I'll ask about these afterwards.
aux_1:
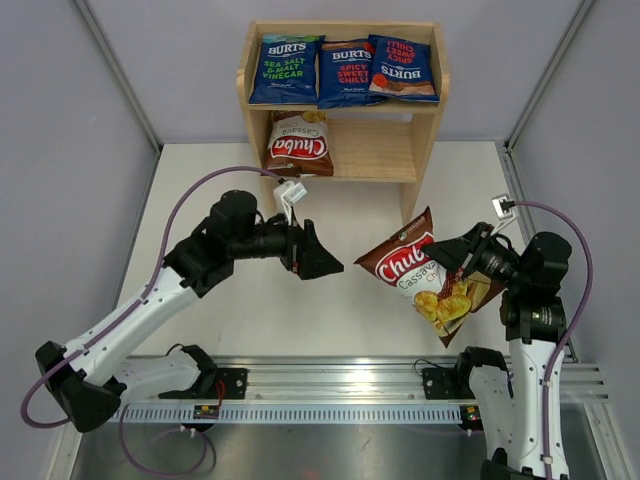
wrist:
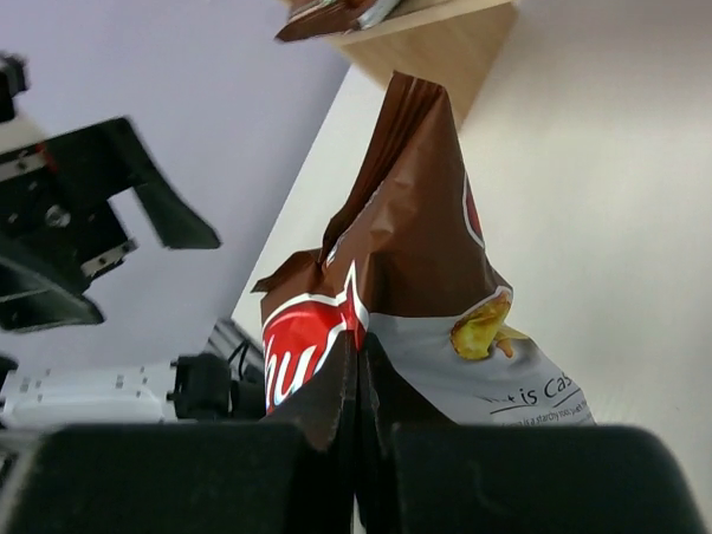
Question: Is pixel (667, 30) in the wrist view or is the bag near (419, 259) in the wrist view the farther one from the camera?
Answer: pixel (667, 30) in the wrist view

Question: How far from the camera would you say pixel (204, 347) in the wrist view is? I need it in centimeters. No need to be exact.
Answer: 95 centimetres

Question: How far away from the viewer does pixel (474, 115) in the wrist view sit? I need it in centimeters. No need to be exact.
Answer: 60 centimetres

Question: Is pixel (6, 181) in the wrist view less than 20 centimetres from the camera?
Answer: no

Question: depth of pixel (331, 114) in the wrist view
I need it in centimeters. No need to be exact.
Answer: 92 centimetres

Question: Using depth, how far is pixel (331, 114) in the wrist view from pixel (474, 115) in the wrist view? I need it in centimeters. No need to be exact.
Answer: 39 centimetres

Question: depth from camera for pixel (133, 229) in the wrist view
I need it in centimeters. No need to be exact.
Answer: 83 centimetres

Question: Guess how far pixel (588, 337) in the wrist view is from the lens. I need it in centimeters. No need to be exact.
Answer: 38 centimetres

